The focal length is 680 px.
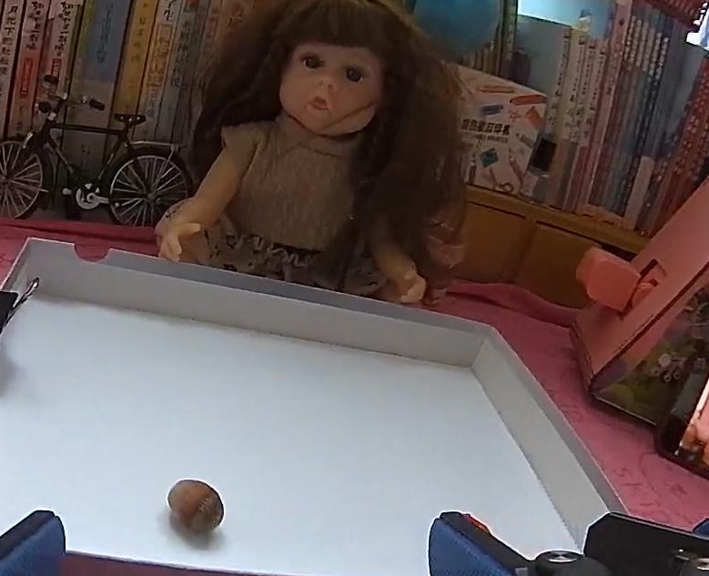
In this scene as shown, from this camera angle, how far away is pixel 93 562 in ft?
0.59

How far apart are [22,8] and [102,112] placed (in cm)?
10.5

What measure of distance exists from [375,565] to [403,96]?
0.29m

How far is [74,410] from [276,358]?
0.438 ft

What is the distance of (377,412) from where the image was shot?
1.228 ft

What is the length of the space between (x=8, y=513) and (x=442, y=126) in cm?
34.9

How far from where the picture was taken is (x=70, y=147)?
476 mm

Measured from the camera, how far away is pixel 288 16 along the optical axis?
16.22 inches

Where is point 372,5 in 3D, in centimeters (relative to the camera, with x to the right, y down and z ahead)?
(1.6, -17.8, 40.2)

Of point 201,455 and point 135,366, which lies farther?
point 135,366

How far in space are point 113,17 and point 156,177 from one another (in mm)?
133

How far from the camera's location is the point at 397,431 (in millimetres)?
363

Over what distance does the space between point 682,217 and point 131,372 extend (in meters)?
0.44

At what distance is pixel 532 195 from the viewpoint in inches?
24.21

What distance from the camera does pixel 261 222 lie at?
462 millimetres

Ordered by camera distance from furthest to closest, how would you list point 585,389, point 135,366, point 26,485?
point 585,389
point 135,366
point 26,485

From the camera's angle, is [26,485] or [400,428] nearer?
[26,485]

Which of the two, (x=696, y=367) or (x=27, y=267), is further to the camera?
(x=696, y=367)

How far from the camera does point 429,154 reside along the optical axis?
17.59 inches

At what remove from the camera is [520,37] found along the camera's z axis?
2.013 ft

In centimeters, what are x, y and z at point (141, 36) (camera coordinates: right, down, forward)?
(-15.8, -19.8, 48.3)

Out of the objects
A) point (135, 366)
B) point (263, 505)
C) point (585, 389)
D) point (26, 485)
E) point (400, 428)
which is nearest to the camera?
point (26, 485)

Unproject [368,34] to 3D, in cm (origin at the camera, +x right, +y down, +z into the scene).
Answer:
(1.2, -15.8, 40.4)
